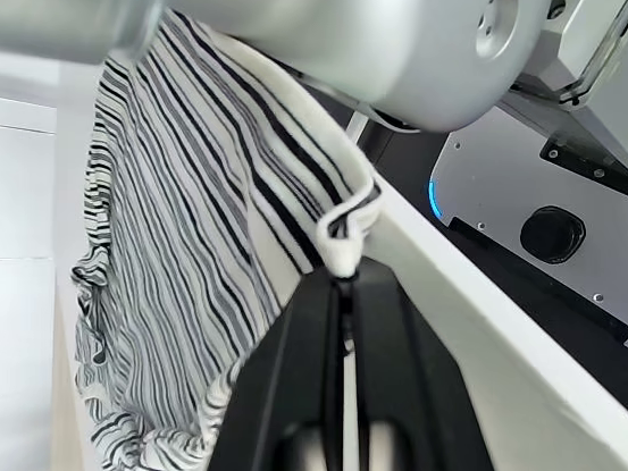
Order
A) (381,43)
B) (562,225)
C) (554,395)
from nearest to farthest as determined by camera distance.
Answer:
(554,395) → (381,43) → (562,225)

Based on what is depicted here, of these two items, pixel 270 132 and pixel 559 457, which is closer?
pixel 559 457

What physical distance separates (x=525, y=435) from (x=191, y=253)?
161 mm

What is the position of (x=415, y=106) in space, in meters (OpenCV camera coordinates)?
(0.037, -0.047, 0.129)

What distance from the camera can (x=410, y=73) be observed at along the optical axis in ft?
0.383

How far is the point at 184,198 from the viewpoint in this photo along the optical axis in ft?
0.620

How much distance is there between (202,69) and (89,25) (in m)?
0.080

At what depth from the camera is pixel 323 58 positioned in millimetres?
110

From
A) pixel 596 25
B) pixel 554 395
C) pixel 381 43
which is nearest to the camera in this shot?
pixel 554 395

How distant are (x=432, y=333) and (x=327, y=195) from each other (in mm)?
48

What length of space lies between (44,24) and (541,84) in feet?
0.642

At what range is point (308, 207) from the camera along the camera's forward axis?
0.100 m

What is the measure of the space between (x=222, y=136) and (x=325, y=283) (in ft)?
0.311

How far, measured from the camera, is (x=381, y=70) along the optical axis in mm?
114

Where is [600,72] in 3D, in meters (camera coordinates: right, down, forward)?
(0.143, -0.082, 0.173)

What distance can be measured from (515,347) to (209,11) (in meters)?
0.115

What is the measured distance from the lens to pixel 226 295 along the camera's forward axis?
15.2 cm

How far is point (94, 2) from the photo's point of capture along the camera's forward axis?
77 mm

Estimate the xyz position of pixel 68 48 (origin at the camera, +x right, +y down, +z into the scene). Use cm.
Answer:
(-5.6, -4.3, 8.3)

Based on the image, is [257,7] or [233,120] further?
[233,120]

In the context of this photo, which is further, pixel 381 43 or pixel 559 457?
pixel 381 43

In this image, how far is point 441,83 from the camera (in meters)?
0.124

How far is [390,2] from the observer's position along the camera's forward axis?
10.1 cm
